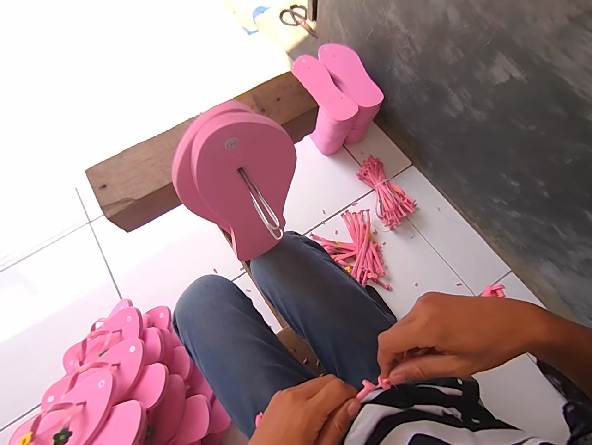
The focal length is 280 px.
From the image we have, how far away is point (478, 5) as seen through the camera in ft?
1.685

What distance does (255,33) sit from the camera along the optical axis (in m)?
1.083

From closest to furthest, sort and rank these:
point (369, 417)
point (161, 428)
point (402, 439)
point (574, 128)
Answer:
1. point (402, 439)
2. point (369, 417)
3. point (574, 128)
4. point (161, 428)

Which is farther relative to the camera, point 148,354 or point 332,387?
point 148,354

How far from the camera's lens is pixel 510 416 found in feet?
2.261

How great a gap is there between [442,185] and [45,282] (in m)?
1.322

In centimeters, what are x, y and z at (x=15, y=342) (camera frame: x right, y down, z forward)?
(-82.2, 35.0, 83.2)

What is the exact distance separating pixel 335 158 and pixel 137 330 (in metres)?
0.700

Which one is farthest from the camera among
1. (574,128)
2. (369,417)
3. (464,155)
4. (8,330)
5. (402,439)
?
(8,330)

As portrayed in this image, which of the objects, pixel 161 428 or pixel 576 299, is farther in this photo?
pixel 576 299

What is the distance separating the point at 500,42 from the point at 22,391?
4.619 feet

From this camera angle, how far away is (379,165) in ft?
2.684

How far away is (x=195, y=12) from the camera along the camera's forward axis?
4.455 feet

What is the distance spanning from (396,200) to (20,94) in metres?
2.365

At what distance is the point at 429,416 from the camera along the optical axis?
38.9 centimetres

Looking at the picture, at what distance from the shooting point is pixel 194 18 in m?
1.356

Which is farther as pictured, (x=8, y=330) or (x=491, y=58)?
(x=8, y=330)

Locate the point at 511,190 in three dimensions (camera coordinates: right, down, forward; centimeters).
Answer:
(48.7, -7.2, 64.1)

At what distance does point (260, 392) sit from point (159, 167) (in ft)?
1.097

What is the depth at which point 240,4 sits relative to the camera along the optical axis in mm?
1332

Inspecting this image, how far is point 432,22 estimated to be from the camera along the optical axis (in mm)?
599

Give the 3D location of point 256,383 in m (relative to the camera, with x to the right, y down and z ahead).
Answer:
(-0.057, 0.230, 0.406)

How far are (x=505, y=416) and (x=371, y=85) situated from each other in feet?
2.930
